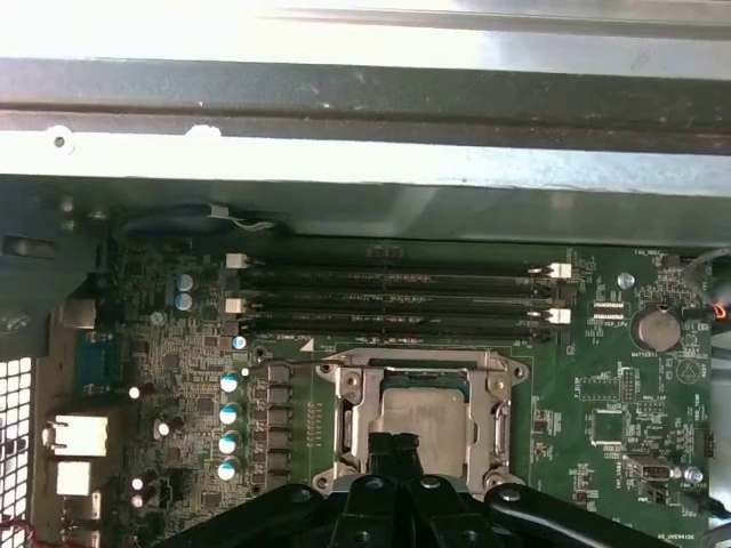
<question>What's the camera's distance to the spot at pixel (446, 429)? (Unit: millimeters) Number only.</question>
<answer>211</answer>
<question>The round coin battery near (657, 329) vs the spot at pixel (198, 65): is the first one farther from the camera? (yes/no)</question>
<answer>Yes</answer>
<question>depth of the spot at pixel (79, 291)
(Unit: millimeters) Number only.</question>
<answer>196</answer>
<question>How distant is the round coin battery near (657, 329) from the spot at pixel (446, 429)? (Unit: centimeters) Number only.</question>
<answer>11.3</answer>
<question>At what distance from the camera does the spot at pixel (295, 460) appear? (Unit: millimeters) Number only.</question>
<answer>218</answer>
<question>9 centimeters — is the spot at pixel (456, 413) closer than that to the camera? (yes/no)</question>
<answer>No</answer>
